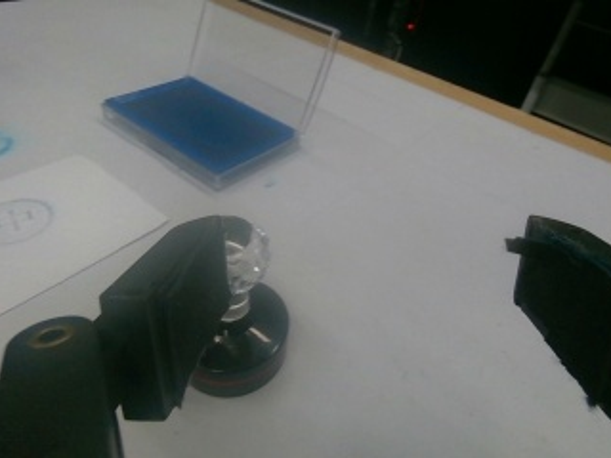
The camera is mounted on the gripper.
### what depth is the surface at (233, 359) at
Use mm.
179

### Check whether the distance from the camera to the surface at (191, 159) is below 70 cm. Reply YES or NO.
YES.

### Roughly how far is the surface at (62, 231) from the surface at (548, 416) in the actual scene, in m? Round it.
0.28

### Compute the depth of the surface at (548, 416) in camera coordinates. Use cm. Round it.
19

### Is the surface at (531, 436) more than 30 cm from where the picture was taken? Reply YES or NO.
NO.

